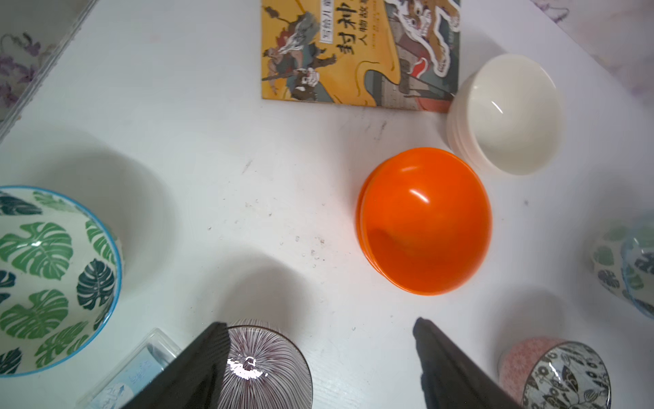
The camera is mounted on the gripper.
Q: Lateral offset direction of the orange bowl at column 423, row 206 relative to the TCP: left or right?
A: right
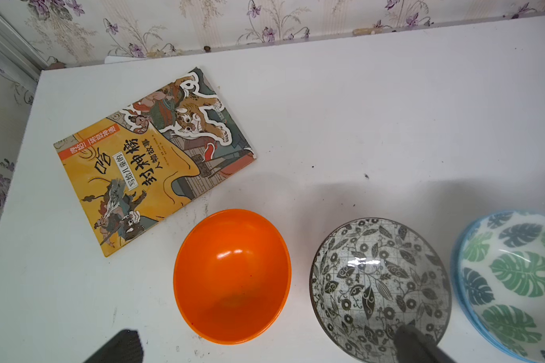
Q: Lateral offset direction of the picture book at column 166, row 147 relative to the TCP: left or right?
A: left
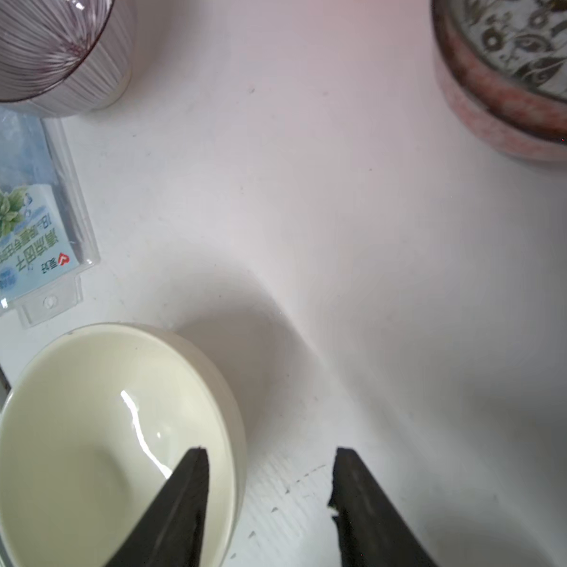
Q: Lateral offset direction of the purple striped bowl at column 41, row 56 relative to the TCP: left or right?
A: left
